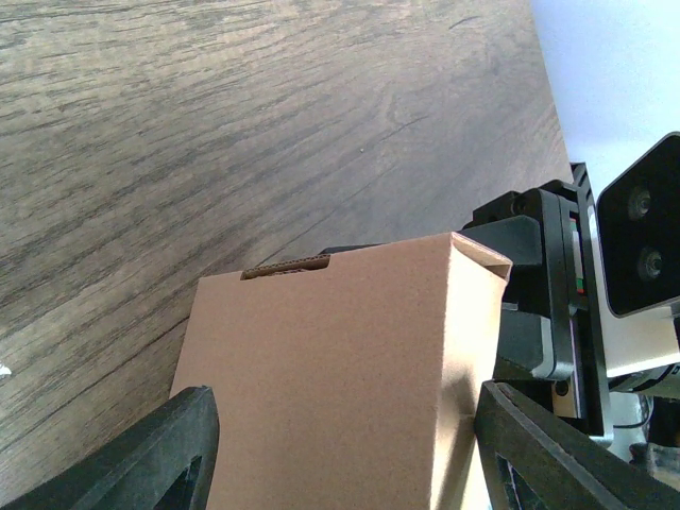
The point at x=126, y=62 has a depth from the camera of 17.2 cm.
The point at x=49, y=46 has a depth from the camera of 15.3 cm.
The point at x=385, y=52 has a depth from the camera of 30.0 cm.
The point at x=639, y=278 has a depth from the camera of 11.5 cm.
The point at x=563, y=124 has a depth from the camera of 61.9 cm.
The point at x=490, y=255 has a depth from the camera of 10.6 cm.
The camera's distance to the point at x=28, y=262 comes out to 14.3 cm.
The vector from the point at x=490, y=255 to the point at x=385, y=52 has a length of 24.4 cm.
